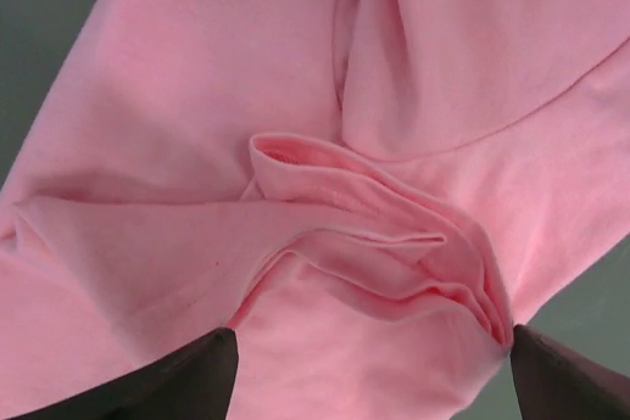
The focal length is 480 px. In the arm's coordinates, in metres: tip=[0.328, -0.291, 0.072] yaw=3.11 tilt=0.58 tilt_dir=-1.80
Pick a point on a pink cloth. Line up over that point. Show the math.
Pink cloth: at (360, 175)
Spot straight below the gripper: (360, 299)
Gap right in the picture ≈ 0.000 m
Gap up in the picture ≈ 0.047 m
Picture right, in the arm's axes = (cos(yaw), sin(yaw)) = (cos(3.11), sin(3.11)) = (-1.000, 0.032)
Picture up, in the arm's axes = (-sin(yaw), cos(yaw)) = (-0.032, -1.000)
Move = gap right × picture right + gap up × picture up = 0.000 × (-1.000, 0.032) + 0.047 × (-0.032, -1.000) = (-0.002, -0.047) m
Target = tip + move = (0.328, -0.291) + (-0.002, -0.047) = (0.326, -0.338) m
Distance to move = √((-0.002)² + (-0.047)²) = 0.047 m
Lined up before the move (within 0.02 m)? 0.047 ≥ 0.02, so no
